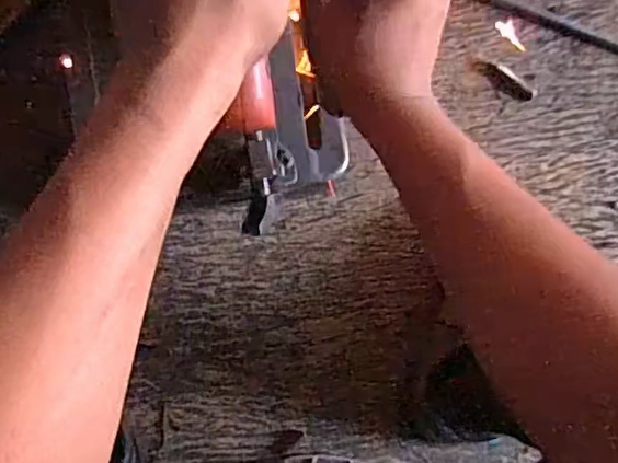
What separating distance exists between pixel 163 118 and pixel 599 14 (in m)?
0.658

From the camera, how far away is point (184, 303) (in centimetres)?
66.9

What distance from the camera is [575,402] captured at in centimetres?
30.3

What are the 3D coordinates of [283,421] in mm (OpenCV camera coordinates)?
(-27, 201, 674)

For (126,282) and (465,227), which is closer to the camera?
(126,282)

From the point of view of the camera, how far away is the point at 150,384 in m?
0.659

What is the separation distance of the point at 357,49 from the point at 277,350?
405mm

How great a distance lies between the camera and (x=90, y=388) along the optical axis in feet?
0.729

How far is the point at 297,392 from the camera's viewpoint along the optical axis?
68.0cm

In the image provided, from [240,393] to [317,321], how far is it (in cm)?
11.0

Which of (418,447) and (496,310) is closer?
(496,310)

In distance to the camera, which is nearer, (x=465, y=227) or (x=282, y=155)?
(x=465, y=227)

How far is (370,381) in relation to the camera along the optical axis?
0.694m

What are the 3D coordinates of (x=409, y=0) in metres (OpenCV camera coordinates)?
(0.050, -0.115, 0.333)

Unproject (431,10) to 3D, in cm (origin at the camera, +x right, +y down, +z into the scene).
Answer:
(6.4, -11.5, 34.8)

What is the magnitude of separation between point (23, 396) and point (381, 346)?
20.75 inches

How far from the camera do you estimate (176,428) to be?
65.9cm

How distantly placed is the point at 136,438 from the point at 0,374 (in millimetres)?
485

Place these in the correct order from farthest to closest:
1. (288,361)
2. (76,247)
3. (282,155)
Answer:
(288,361) → (282,155) → (76,247)

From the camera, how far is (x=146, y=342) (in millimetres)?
661

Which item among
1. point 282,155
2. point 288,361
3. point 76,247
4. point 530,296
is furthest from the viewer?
point 288,361

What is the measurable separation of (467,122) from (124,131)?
54.2 centimetres

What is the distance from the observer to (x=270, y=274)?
68.2cm
